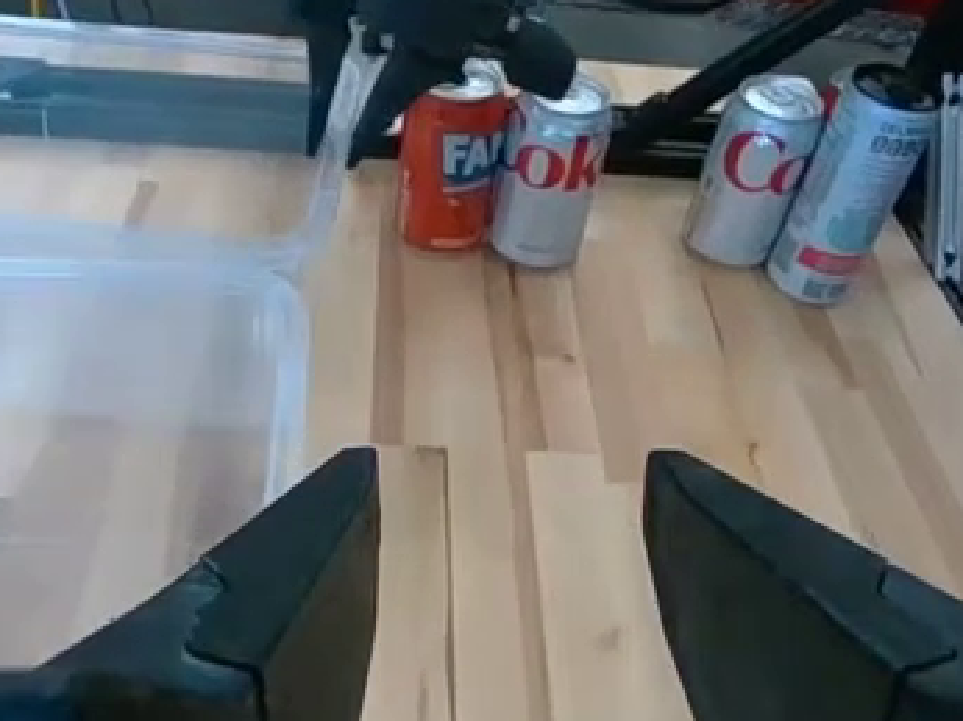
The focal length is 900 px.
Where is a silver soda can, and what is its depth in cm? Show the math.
Pixel: (880, 135)
Edge pixels: (797, 299), (909, 75)
Span in the image = √((909 - 797)² + (299 - 75)²) = 250 px
Real span ≈ 15.6 cm
Distance from the camera = focal length · real span / span in the image = 900 · 15.6 / 250 = 56.2 cm
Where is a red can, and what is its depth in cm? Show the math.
Pixel: (455, 129)
Edge pixels: (402, 146), (496, 163)
Span in the image = √((496 - 402)² + (163 - 146)²) = 96 px
Real span ≈ 6.0 cm
Distance from the camera = focal length · real span / span in the image = 900 · 6.0 / 96 = 56.2 cm
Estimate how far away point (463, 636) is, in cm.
42.7
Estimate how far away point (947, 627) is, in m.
0.06
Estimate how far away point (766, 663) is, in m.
0.07
